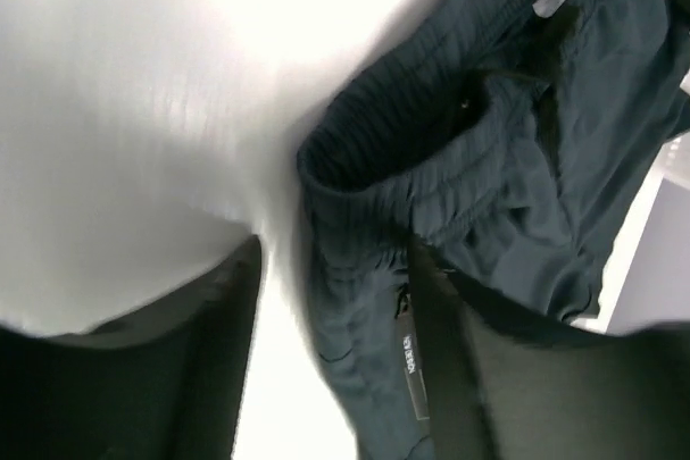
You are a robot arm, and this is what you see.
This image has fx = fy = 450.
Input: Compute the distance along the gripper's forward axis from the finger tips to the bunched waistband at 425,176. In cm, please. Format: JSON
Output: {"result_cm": 1.5}
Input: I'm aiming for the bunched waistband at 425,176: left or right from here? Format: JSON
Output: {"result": "right"}
